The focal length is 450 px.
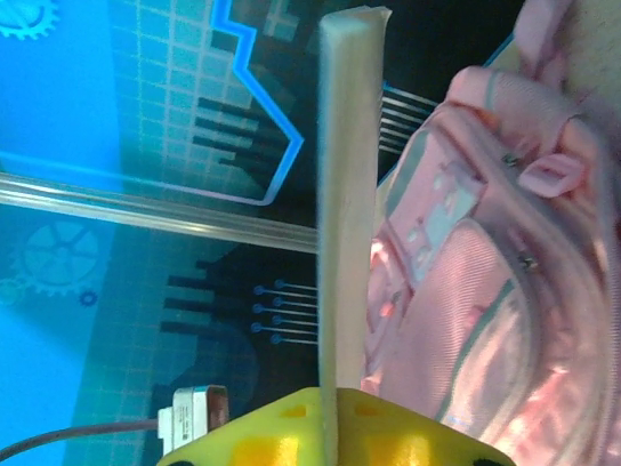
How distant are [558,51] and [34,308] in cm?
81.1

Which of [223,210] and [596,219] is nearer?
[596,219]

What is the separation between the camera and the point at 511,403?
0.803 ft

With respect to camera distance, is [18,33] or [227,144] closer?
[18,33]

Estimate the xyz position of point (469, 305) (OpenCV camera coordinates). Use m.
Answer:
(0.108, 0.049, 0.298)

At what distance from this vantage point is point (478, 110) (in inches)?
15.45

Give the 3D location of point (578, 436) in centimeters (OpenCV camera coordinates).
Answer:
(13.8, 10.5, 22.0)

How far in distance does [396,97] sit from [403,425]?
554 mm

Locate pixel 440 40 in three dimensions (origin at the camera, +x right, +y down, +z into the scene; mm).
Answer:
(144, -214, 496)

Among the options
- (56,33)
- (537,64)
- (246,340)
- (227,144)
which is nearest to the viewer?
(537,64)

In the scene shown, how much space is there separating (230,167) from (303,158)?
127mm

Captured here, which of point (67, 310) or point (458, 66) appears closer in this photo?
point (458, 66)

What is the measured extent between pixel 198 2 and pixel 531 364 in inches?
18.17

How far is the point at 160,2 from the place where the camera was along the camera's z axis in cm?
48.1

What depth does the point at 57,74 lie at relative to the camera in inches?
22.89

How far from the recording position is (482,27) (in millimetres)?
477

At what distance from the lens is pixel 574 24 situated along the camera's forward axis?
0.372 meters

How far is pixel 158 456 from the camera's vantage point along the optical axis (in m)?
0.713

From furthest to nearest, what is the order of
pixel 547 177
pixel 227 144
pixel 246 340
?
pixel 246 340, pixel 227 144, pixel 547 177

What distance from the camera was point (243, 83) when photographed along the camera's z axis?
57.6 cm

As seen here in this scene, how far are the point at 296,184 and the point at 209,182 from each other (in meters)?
0.152

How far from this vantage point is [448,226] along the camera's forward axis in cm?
36.4

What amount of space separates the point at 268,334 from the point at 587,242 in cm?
66.5
